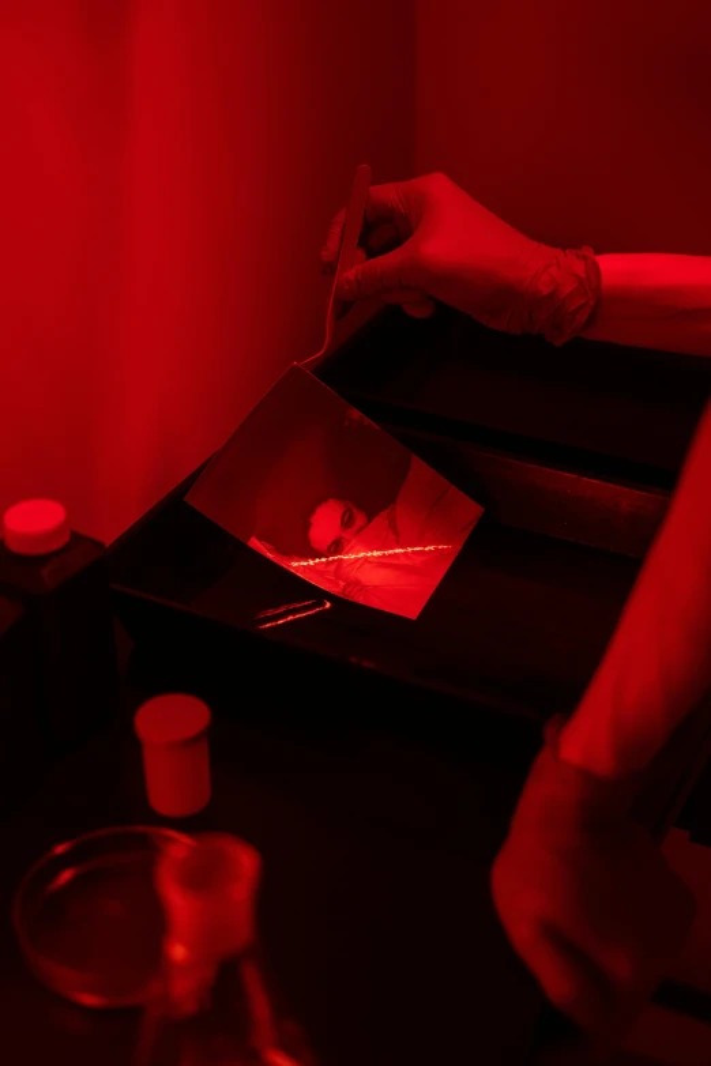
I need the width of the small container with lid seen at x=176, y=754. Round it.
Close to 3 cm.
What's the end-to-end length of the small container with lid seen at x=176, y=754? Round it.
About 6 cm, I think.
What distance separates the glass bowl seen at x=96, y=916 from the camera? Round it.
Maybe 60 cm.
